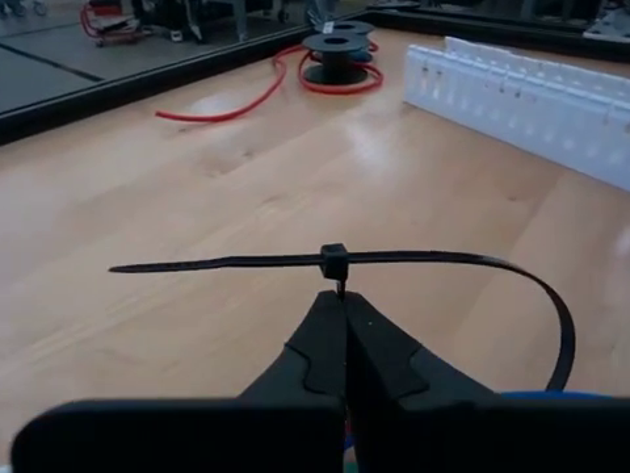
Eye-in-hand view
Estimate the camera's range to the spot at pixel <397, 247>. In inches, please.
8.6 in

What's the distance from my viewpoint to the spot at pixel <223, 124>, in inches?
13.7 in

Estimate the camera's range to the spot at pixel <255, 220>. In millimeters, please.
239 mm

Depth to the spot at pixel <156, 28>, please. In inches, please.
139.2 in

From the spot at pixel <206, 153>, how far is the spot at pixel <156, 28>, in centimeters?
385.1 cm

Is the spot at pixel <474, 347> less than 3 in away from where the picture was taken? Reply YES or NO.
NO

